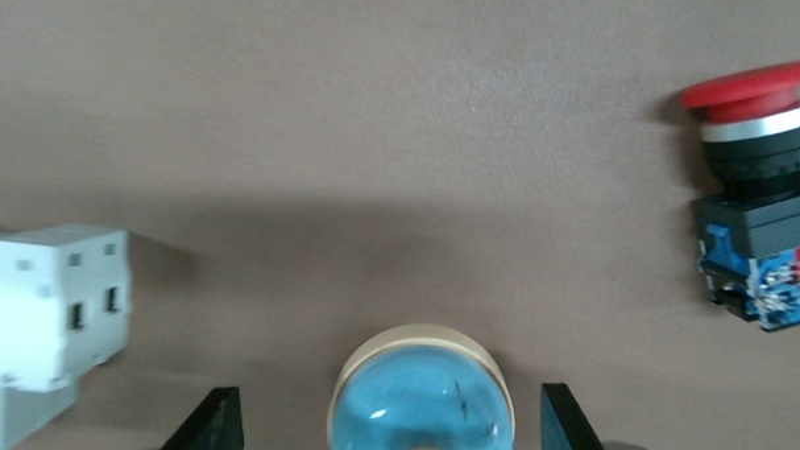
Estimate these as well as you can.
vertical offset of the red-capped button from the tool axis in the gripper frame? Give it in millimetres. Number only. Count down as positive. -94
